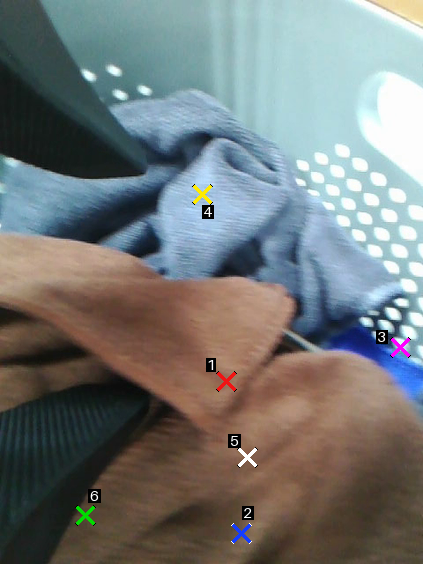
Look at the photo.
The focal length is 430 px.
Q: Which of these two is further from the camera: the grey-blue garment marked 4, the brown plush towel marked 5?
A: The grey-blue garment.
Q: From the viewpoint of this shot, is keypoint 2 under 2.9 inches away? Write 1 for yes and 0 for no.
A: 0
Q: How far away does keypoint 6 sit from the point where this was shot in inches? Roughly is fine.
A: 4 inches.
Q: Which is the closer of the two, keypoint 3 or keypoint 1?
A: Keypoint 1.
